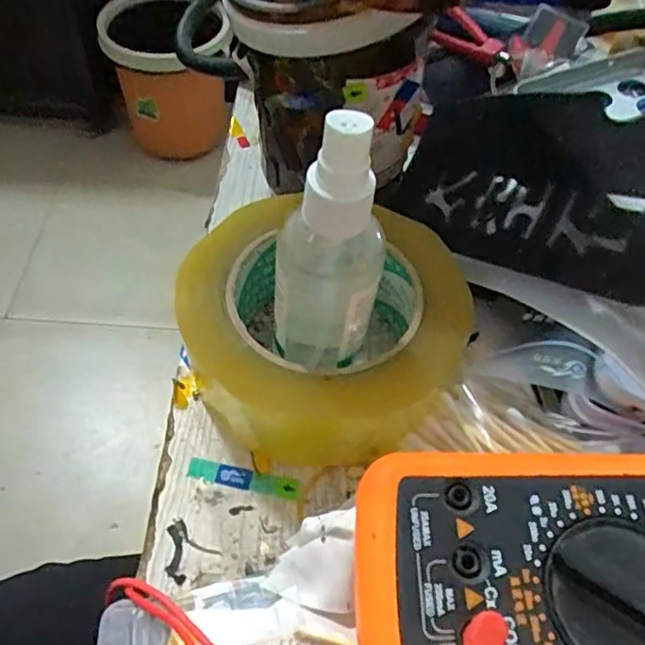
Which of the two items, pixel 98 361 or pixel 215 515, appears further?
pixel 98 361

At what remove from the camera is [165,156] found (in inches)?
60.78

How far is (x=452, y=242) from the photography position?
0.29 m

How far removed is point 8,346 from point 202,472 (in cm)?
95.7

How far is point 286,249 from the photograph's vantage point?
0.22 m

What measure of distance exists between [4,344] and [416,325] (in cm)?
101.5

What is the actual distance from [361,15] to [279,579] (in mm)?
218

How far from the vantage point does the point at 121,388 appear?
1090 millimetres

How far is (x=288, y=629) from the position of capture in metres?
0.21

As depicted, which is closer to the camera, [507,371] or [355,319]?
[355,319]

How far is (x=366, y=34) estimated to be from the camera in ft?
0.80

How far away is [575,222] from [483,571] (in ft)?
0.48

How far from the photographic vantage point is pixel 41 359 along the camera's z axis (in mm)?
1085

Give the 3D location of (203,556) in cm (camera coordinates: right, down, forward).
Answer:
(-4.7, 9.1, 23.9)

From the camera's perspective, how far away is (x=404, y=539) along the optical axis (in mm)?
178

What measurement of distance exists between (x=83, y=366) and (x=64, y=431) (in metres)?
0.13

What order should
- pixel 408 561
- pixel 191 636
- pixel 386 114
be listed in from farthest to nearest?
1. pixel 386 114
2. pixel 191 636
3. pixel 408 561

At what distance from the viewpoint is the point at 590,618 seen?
6.66 inches

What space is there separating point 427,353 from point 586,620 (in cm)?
11.0

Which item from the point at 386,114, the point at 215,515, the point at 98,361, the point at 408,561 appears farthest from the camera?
the point at 98,361

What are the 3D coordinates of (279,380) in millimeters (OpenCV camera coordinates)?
(-16, 22, 233)

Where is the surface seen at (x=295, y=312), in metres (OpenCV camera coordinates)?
(-0.010, -0.004, 0.236)

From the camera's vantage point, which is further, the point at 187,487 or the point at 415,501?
the point at 187,487
